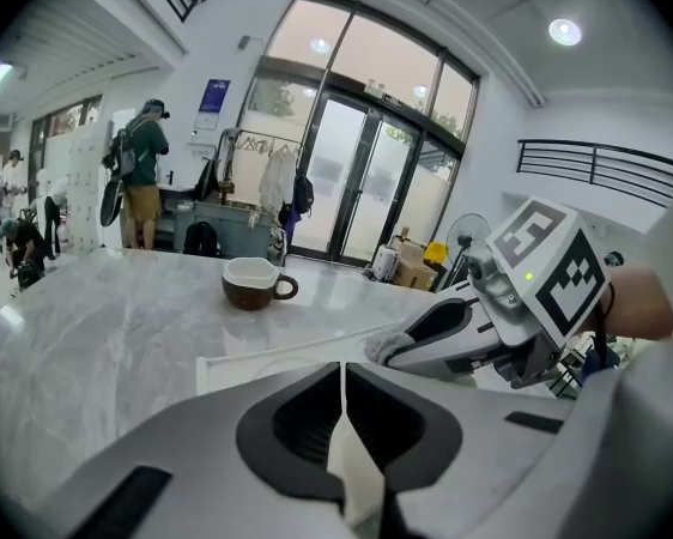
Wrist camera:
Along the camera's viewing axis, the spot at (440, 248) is 2.8 m out.
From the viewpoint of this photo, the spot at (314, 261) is 2.8 m away.
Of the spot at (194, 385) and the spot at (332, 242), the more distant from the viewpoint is the spot at (332, 242).
